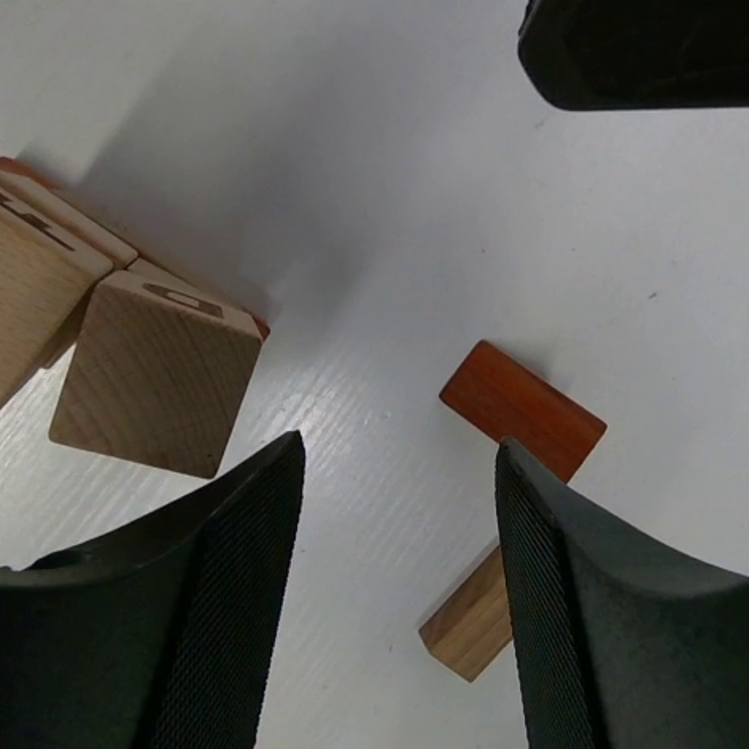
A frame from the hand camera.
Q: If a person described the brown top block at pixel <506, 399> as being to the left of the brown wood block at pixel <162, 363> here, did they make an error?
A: yes
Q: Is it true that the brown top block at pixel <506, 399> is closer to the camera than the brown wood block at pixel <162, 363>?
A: no
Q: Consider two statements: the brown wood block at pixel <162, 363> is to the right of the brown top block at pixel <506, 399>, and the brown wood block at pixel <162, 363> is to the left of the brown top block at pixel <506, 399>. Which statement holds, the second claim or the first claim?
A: the second claim
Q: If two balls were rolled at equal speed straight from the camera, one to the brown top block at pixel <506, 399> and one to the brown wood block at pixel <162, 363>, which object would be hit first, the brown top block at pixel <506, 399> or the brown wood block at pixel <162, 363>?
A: the brown wood block
